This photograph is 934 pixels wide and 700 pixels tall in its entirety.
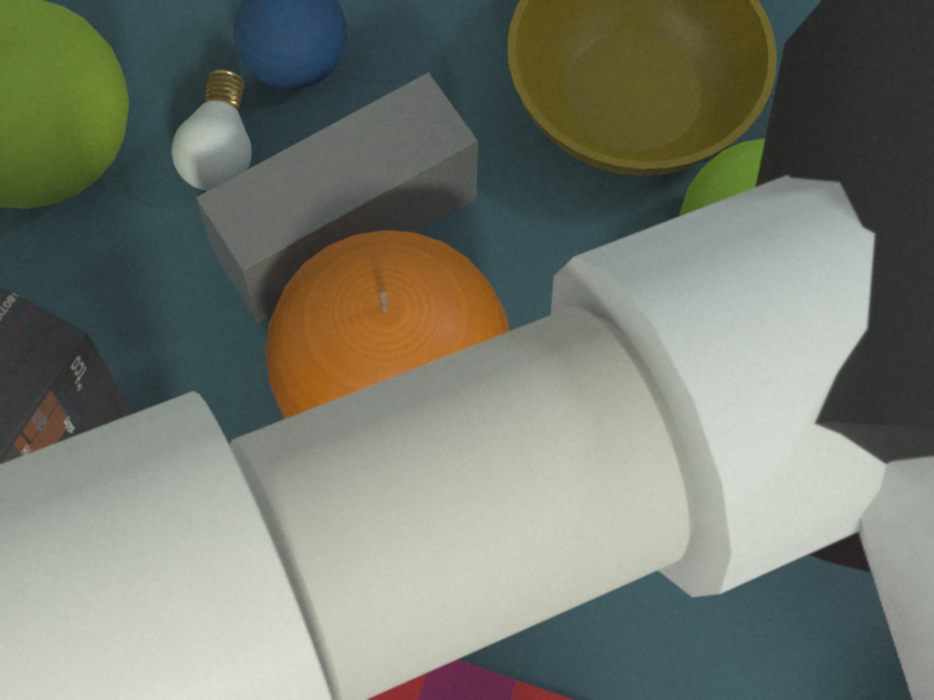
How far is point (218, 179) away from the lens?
1.895ft

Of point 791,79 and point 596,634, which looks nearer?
point 791,79

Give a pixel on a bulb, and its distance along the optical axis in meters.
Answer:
(213,136), 0.573 meters

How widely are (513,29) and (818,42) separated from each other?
30.4 centimetres

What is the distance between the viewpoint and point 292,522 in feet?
0.79

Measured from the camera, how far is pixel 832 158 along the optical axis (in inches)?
10.84

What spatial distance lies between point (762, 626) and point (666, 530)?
294 millimetres

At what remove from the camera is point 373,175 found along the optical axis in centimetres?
54.8

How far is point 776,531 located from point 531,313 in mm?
326

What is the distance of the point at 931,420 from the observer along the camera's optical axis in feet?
0.80

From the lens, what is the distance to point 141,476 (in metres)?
0.23

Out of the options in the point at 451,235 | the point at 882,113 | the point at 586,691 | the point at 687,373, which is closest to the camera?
the point at 687,373

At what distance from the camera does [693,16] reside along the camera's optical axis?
2.010 feet

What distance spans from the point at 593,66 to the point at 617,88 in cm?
1.3

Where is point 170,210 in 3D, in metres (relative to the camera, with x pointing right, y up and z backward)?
(-0.111, 0.052, -0.593)

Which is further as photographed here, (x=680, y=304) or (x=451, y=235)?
(x=451, y=235)

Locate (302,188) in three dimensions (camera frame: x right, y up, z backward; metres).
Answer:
(-0.057, 0.056, -0.546)

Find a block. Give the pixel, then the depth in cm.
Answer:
(342, 189), 54.6 cm

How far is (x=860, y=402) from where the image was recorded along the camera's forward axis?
9.79 inches
